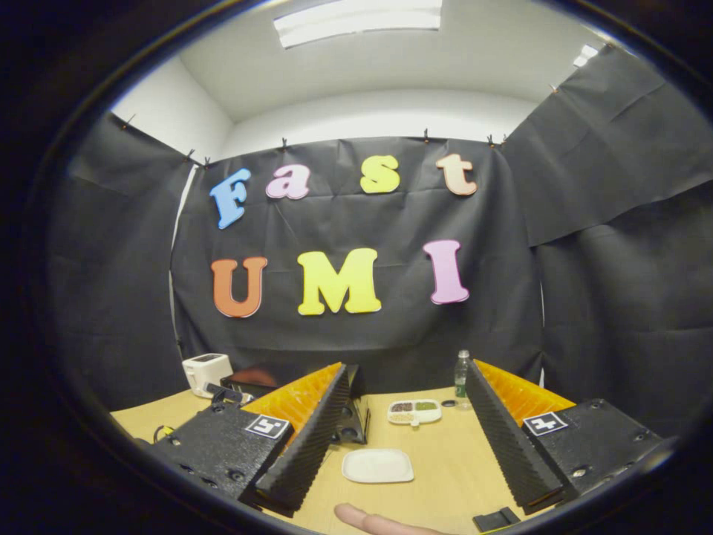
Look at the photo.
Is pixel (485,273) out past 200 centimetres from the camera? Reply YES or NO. NO
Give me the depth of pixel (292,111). About 132.0 centimetres.
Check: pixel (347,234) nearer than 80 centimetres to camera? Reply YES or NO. NO
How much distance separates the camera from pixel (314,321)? Looks like 98.6 centimetres.
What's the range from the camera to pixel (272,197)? Around 111.3 centimetres.
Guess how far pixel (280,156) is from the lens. Somewhere near 117.7 centimetres.
